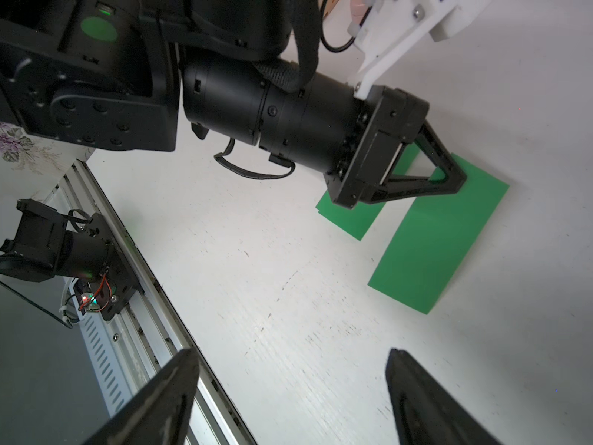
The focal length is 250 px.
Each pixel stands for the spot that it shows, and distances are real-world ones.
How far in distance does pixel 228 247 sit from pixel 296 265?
101mm

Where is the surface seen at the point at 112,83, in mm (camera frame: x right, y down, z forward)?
(-91, -64, 120)

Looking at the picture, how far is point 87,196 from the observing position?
1.622 feet

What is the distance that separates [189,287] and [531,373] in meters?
0.348

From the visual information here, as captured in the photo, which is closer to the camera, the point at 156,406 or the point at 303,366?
the point at 156,406

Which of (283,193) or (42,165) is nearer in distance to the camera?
(283,193)

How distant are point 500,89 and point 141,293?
0.507m

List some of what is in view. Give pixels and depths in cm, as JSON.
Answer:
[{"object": "green paper", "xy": [438, 238], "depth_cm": 21.7}]

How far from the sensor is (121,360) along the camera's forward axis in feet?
1.084

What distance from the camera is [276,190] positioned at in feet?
1.081

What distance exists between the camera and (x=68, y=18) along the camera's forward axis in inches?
4.34

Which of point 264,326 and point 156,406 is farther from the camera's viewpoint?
point 264,326

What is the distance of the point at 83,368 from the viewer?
1.149 ft

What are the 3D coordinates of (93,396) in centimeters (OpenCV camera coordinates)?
(-27.6, 22.0, 32.9)

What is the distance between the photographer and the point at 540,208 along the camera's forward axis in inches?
8.75

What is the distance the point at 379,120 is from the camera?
14.1 cm

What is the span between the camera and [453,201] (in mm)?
212

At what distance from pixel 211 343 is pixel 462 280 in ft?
0.892
